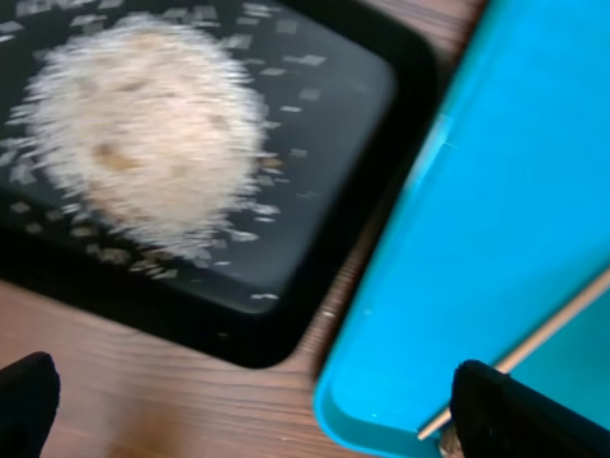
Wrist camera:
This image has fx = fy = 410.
> can u tell if the wooden stick is left or right of gripper
right
> Align with the teal tray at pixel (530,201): left or right?
right
> From this vantage point, how far off is the wooden stick (cm)? Digits only.
26.0
